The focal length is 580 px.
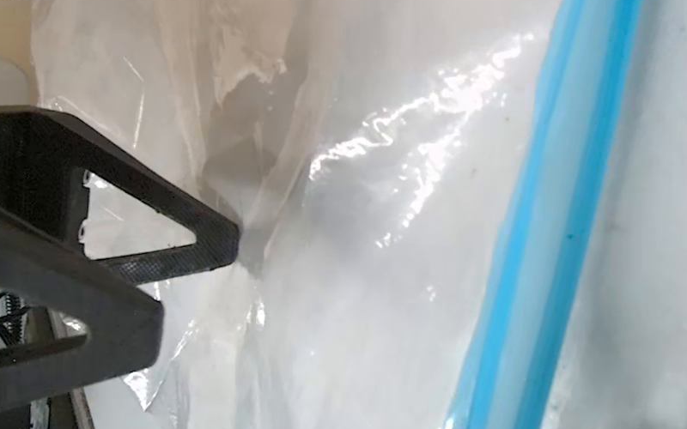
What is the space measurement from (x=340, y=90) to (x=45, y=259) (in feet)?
0.277

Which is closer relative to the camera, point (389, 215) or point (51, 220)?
point (389, 215)

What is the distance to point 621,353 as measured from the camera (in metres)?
0.098

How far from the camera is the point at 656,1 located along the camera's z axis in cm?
9.3

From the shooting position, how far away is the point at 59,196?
233 mm

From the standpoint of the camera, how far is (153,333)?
0.487 ft

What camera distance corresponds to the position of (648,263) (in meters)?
0.094

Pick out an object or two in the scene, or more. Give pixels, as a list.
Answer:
- zipper [568,173]

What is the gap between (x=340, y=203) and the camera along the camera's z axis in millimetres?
170

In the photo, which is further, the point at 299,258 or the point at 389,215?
the point at 299,258

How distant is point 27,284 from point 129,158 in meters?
0.096

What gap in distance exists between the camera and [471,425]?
12.1 cm

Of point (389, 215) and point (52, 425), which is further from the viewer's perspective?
point (52, 425)

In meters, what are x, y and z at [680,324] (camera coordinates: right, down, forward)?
(0.057, 0.018, 0.089)

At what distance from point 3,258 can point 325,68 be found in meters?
0.095

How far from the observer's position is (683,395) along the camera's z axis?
88 millimetres

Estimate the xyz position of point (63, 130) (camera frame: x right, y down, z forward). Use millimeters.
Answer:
(-96, -28, 230)
